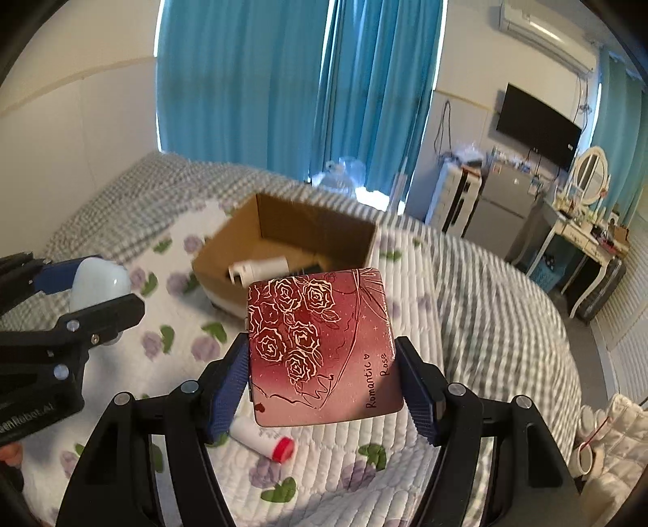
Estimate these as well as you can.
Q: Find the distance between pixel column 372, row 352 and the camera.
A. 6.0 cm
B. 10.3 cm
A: B
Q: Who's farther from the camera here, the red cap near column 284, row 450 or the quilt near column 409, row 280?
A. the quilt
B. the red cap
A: A
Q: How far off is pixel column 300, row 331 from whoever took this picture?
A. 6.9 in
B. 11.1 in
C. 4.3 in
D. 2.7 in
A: C
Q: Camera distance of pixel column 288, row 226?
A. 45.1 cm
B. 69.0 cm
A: A
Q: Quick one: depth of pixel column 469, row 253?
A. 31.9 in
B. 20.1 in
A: B
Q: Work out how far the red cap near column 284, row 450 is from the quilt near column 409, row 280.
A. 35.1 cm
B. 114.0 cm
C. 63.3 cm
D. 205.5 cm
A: A
